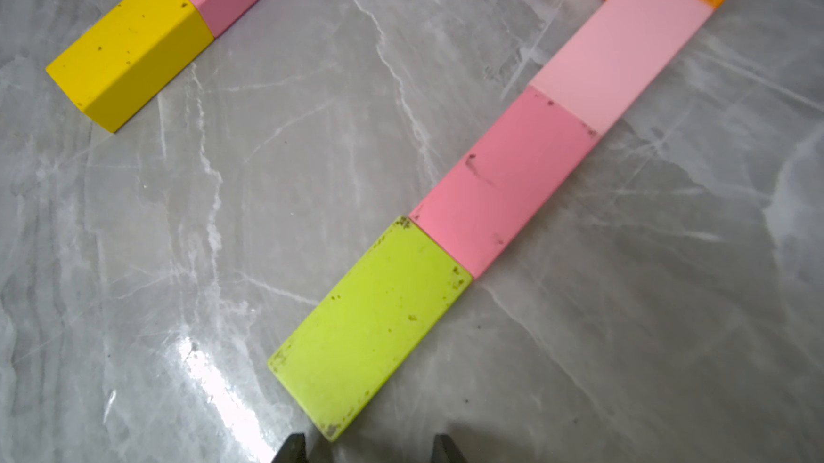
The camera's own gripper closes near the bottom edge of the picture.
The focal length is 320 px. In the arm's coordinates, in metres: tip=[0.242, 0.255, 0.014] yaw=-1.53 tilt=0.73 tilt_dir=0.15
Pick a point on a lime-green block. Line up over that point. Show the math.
Lime-green block: pixel (372, 328)
Going straight down, the gripper lands at: (372, 448)
Error right in the image ~ 0.001 m
Error up in the image ~ 0.034 m
Image right, in the arm's axes = (cos(yaw), sin(yaw)) = (cos(-1.53), sin(-1.53)) = (0.041, -0.999)
Image up, in the arm's axes = (-sin(yaw), cos(yaw)) = (0.999, 0.041)
Move = error right * image right + error up * image up = 0.001 * (0.041, -0.999) + 0.034 * (0.999, 0.041) = (0.034, 0.000) m
New position = tip + move = (0.242, 0.255) + (0.034, 0.000) = (0.276, 0.255) m
Length of the move = sqrt(0.034**2 + 0.000**2) = 0.034 m
Lined up already (within 0.02 m)? 0.034 >= 0.02, so no
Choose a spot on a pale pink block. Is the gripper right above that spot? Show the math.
Pale pink block: pixel (619, 60)
Going straight down, the gripper lands at: (372, 448)
Error right in the image ~ 0.084 m
Error up in the image ~ 0.117 m
Image right, in the arm's axes = (cos(yaw), sin(yaw)) = (cos(-1.53), sin(-1.53)) = (0.041, -0.999)
Image up, in the arm's axes = (-sin(yaw), cos(yaw)) = (0.999, 0.041)
Move = error right * image right + error up * image up = 0.084 * (0.041, -0.999) + 0.117 * (0.999, 0.041) = (0.120, -0.079) m
New position = tip + move = (0.242, 0.255) + (0.120, -0.079) = (0.362, 0.176) m
Length of the move = sqrt(0.120**2 + (-0.079)**2) = 0.144 m
Lined up (within 0.02 m)? 0.144 >= 0.02, so no
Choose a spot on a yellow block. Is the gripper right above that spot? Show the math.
Yellow block: pixel (129, 54)
Going straight down, the gripper lands at: (372, 448)
Error right in the image ~ -0.097 m
Error up in the image ~ 0.136 m
Image right, in the arm's axes = (cos(yaw), sin(yaw)) = (cos(-1.53), sin(-1.53)) = (0.041, -0.999)
Image up, in the arm's axes = (-sin(yaw), cos(yaw)) = (0.999, 0.041)
Move = error right * image right + error up * image up = -0.097 * (0.041, -0.999) + 0.136 * (0.999, 0.041) = (0.132, 0.102) m
New position = tip + move = (0.242, 0.255) + (0.132, 0.102) = (0.374, 0.357) m
Length of the move = sqrt(0.132**2 + 0.102**2) = 0.167 m
Lined up (within 0.02 m)? 0.167 >= 0.02, so no
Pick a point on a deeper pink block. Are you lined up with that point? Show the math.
Deeper pink block: pixel (506, 182)
Going straight down, the gripper lands at: (372, 448)
Error right in the image ~ 0.044 m
Error up in the image ~ 0.076 m
Image right, in the arm's axes = (cos(yaw), sin(yaw)) = (cos(-1.53), sin(-1.53)) = (0.041, -0.999)
Image up, in the arm's axes = (-sin(yaw), cos(yaw)) = (0.999, 0.041)
Move = error right * image right + error up * image up = 0.044 * (0.041, -0.999) + 0.076 * (0.999, 0.041) = (0.078, -0.041) m
New position = tip + move = (0.242, 0.255) + (0.078, -0.041) = (0.320, 0.214) m
Length of the move = sqrt(0.078**2 + (-0.041)**2) = 0.088 m
Lined up (within 0.02 m)? 0.088 >= 0.02, so no
